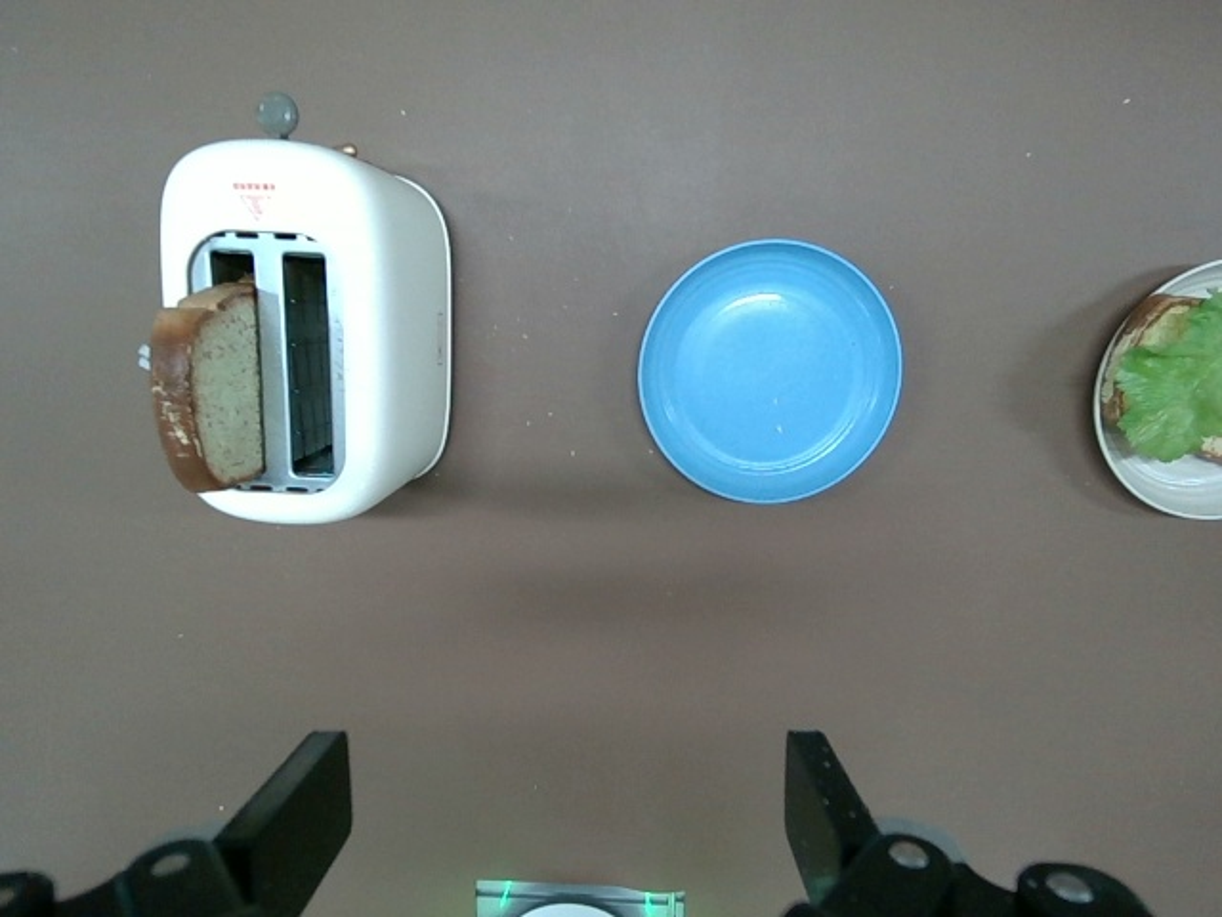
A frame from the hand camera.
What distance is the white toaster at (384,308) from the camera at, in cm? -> 43.1 cm
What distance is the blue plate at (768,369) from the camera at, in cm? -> 57.5 cm
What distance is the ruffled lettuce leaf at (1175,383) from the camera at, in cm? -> 52.2 cm
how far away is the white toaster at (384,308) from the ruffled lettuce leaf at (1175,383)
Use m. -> 0.542 m
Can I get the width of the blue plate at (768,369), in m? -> 0.199 m
